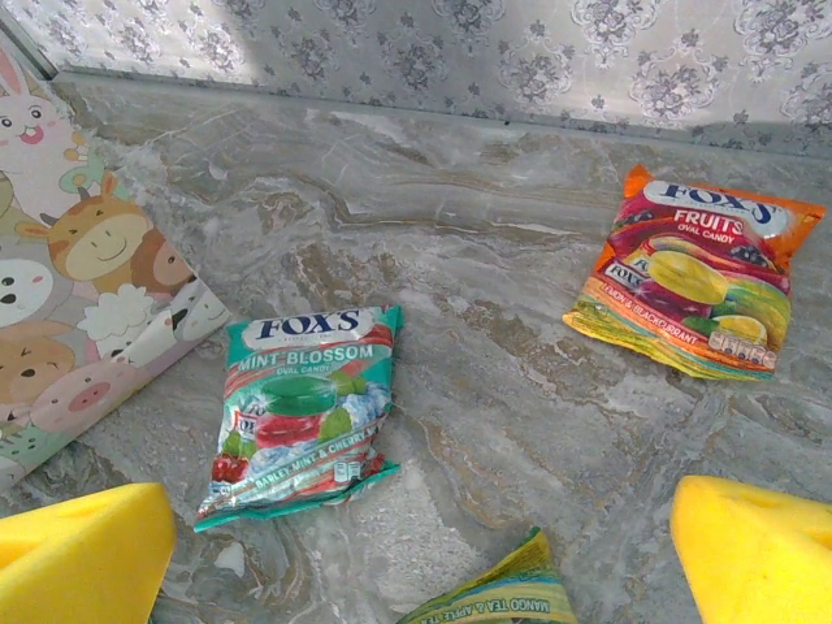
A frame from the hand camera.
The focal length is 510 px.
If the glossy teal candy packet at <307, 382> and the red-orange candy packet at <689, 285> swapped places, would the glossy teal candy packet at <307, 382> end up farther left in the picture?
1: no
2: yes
1

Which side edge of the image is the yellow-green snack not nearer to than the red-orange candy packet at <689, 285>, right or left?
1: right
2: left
1

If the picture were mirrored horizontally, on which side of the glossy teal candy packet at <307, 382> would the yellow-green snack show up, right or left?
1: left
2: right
1

